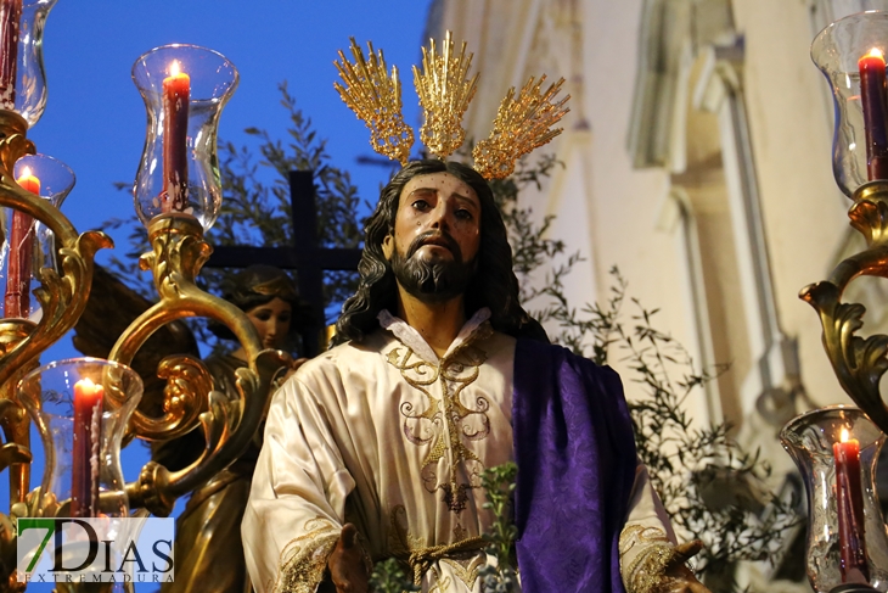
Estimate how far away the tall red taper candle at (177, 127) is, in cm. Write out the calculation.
Edge pixels: (176, 61), (175, 211)
Real span ≈ 27.6 cm
Span in pixels = √((176 − 175)² + (211 − 61)²) = 150 px
Focal length ≈ 1670 px
Distance from the camera = focal length × real span ÷ span in pixels = 1670 × 27.6 ÷ 150 = 307.3 cm
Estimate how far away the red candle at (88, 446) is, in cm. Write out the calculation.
Edge pixels: (88, 378), (85, 517)
Real span ≈ 20.6 cm
Span in pixels = √((88 − 85)² + (517 − 378)²) = 139 px
Distance from the camera = focal length × real span ÷ span in pixels = 1670 × 20.6 ÷ 139 = 247.5 cm
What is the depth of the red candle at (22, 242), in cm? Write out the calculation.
Edge pixels: (28, 167), (16, 318)
Real span ≈ 29.3 cm
Span in pixels = √((28 − 16)² + (318 − 167)²) = 151 px
Distance from the camera = focal length × real span ÷ span in pixels = 1670 × 29.3 ÷ 151 = 324.0 cm
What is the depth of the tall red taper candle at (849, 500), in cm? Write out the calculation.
Edge pixels: (840, 431), (853, 583)
Real span ≈ 24.4 cm
Span in pixels = √((853 − 840)² + (583 − 431)²) = 153 px
Distance from the camera = focal length × real span ÷ span in pixels = 1670 × 24.4 ÷ 153 = 266.3 cm
